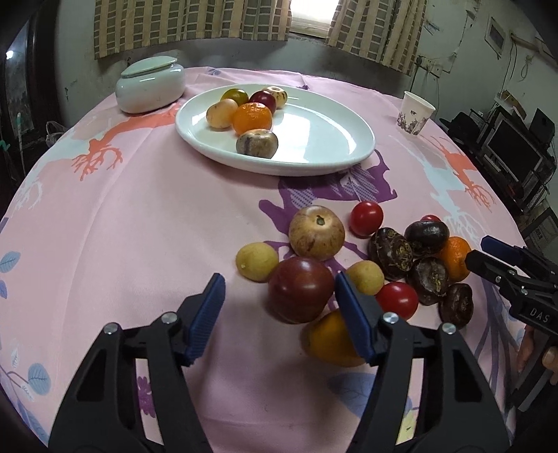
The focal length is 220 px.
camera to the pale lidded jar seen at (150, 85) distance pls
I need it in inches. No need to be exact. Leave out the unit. 10
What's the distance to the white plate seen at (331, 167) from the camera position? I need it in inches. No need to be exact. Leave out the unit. 7
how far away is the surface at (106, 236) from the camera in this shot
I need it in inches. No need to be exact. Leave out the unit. 5
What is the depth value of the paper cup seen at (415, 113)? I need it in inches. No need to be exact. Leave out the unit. 12
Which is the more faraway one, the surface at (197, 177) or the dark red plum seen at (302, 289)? surface at (197, 177)
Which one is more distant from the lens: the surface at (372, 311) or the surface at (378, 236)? surface at (378, 236)
